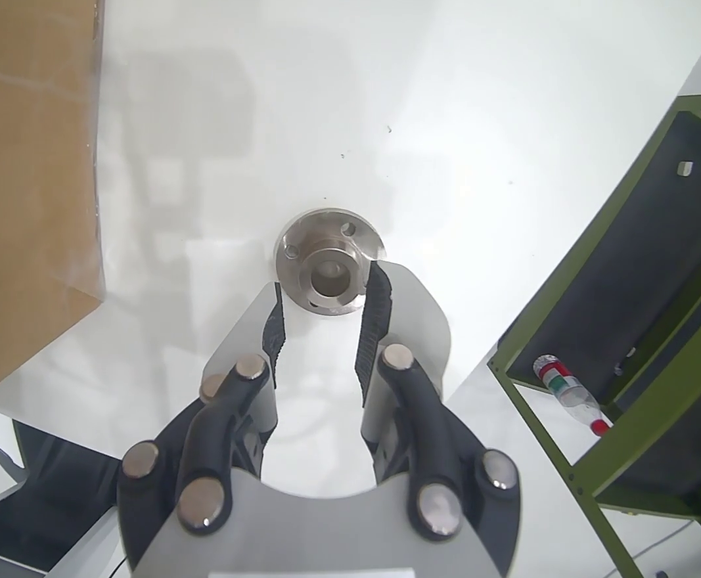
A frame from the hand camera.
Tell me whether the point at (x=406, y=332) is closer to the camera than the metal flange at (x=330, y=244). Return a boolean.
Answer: True
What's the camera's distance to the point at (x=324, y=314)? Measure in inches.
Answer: 6.7
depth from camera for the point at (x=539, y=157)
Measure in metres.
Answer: 0.143
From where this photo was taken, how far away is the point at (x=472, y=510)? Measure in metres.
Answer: 0.064
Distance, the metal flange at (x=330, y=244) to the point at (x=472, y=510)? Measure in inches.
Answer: 4.4
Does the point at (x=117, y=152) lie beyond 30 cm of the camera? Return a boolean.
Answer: False
